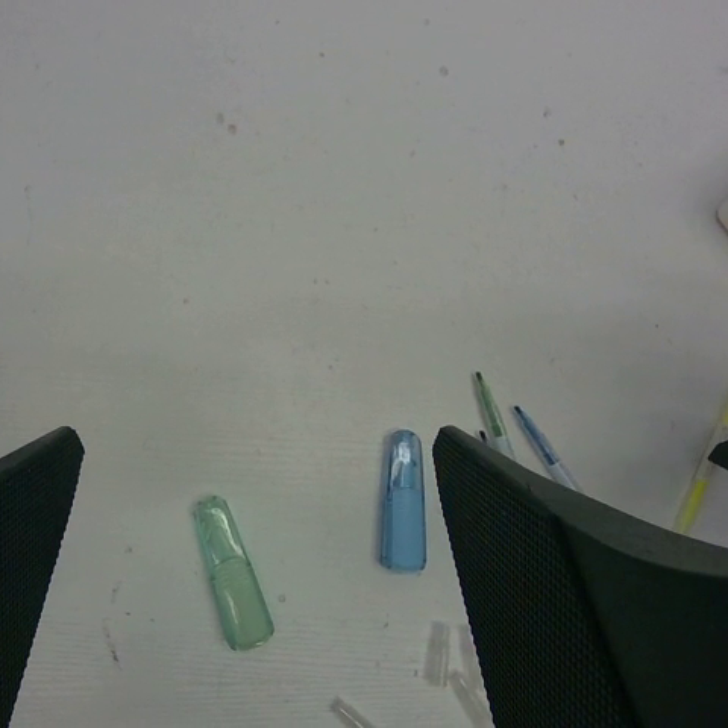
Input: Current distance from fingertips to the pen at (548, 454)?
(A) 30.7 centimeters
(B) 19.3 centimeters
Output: A
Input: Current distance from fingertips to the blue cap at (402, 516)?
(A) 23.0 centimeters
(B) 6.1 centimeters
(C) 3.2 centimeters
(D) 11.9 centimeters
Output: A
